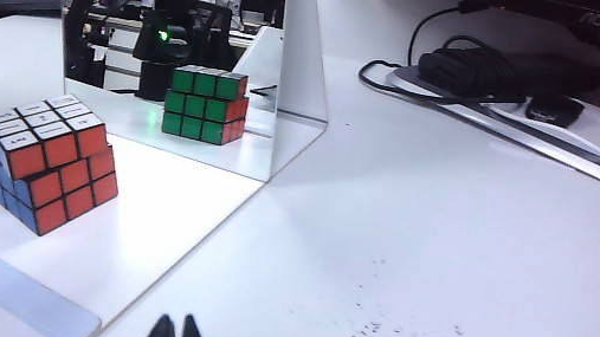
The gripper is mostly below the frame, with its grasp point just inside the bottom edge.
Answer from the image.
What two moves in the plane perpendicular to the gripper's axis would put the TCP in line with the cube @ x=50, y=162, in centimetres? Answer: left by 9.4 cm, down by 10.0 cm
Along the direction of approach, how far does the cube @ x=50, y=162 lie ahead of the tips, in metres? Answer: 0.178 m
